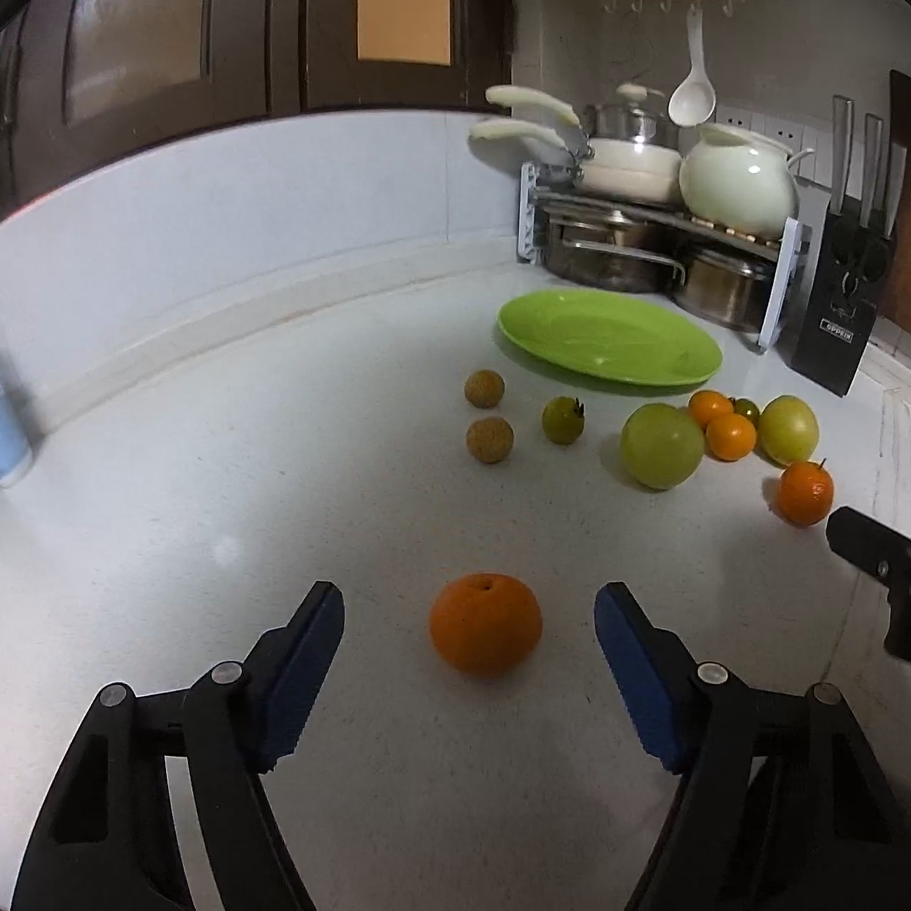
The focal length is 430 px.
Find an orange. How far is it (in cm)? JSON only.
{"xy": [487, 624], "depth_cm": 14.6}
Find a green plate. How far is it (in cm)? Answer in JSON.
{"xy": [596, 333], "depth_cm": 40.4}
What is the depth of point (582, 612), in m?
0.18
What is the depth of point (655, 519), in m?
0.22
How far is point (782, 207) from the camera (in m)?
0.31
